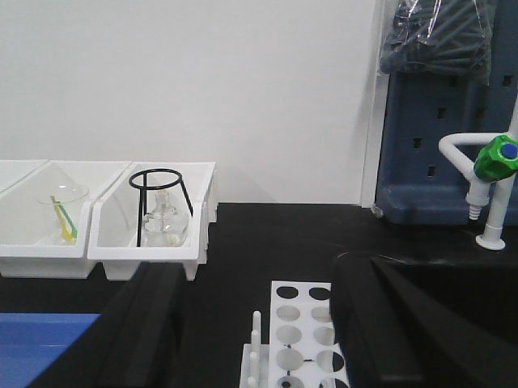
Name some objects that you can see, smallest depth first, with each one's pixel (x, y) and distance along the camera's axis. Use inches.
white tube rack: [303, 351]; 13.8 in
dark blue panel: [29, 343]; 18.9 in
white plastic bin: [31, 245]; 22.7 in
white plastic bin: [112, 242]; 23.7 in
black metal ring stand: [142, 189]; 23.8 in
clear plastic bag: [445, 37]; 24.7 in
clear glass flask: [167, 225]; 25.8 in
dark blue panel: [417, 184]; 31.0 in

